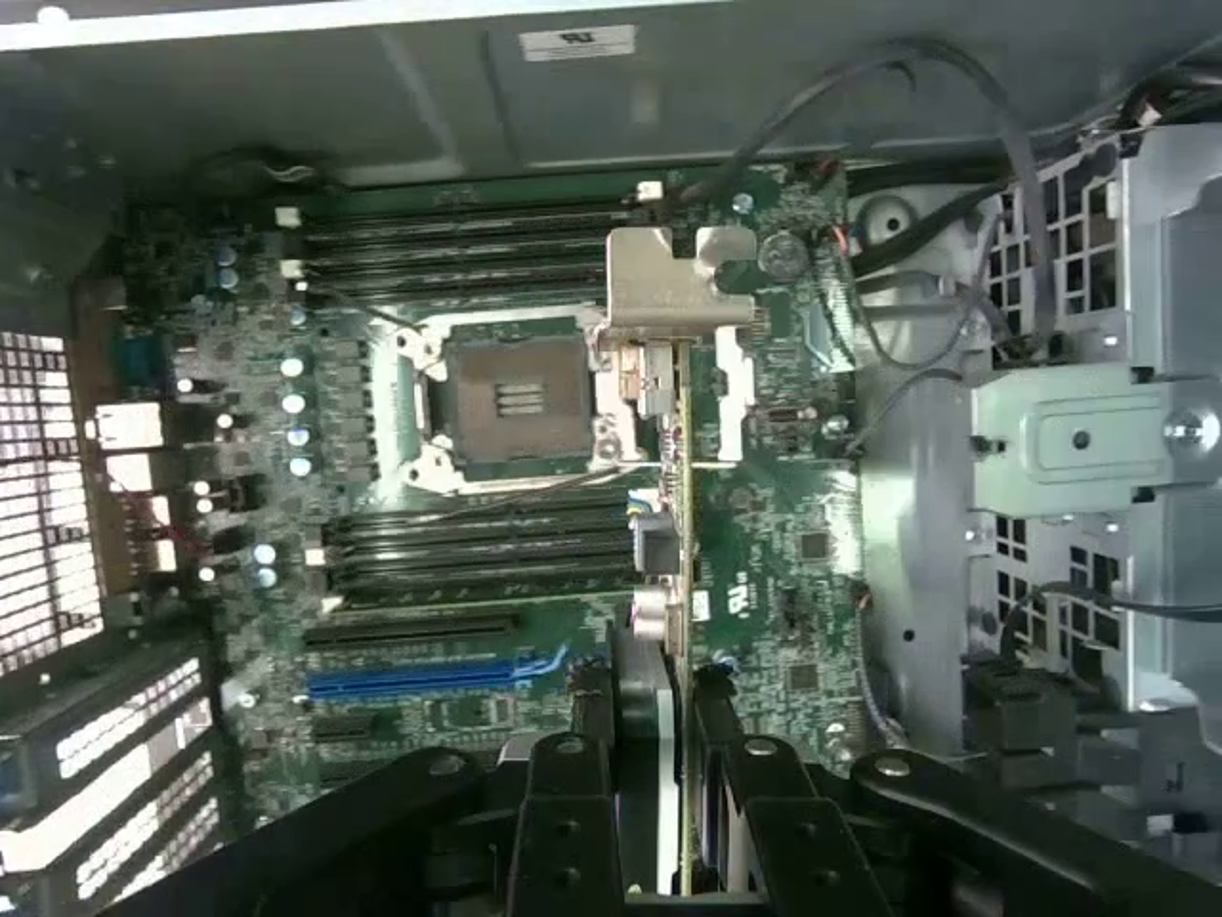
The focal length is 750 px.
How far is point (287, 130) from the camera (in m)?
0.252
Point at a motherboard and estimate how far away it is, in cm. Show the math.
Pixel: (447, 457)
Endpoints: (148, 515), (851, 462)
Size in pixels = √((851 − 148)² + (515 − 462)²) = 705 px
Physical size ≈ 29.2 cm
Distance = focal length × physical size / size in pixels = 750 × 29.2 / 705 = 31.1 cm
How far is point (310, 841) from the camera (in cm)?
8.3
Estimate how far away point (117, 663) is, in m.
0.276
